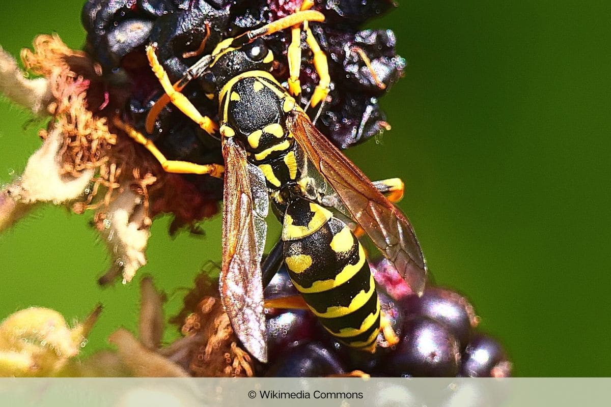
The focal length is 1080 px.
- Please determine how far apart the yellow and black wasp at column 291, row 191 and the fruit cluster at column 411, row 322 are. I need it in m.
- 0.009 meters
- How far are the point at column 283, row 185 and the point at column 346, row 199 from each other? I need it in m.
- 0.004 meters
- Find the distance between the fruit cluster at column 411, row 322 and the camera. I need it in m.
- 0.051 meters
